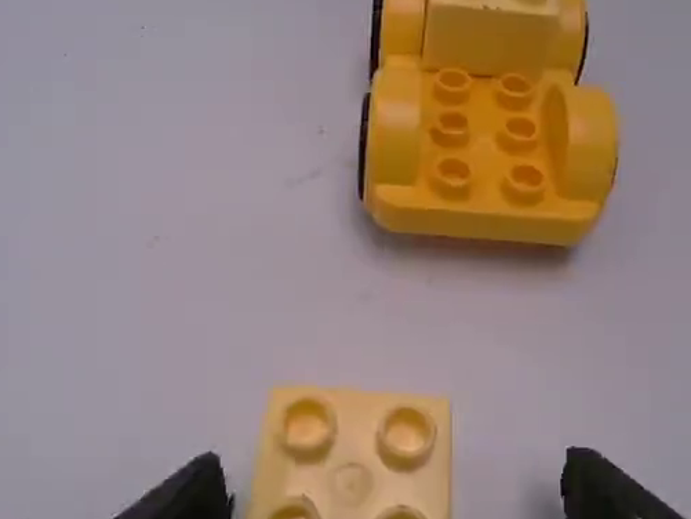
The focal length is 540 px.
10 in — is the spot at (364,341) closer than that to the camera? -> yes
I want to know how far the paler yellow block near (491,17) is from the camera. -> The camera sees the paler yellow block near (491,17) at a depth of 131 mm.
